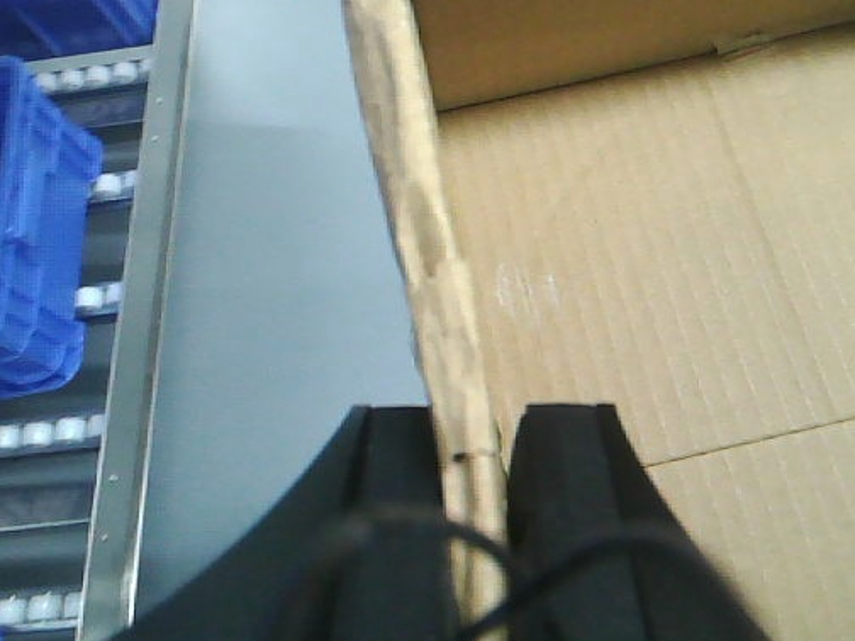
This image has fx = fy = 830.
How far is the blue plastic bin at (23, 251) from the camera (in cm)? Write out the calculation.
Physical size: about 35.8 cm
Endpoints: (23, 65), (23, 392)
Size in the image = 392 - 65 = 327 px
Depth = focal length * physical size / size in the image = 830 * 35.8 / 327 = 90.9 cm
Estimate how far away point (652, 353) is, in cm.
30.4
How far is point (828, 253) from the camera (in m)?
0.305
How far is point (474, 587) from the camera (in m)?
0.090
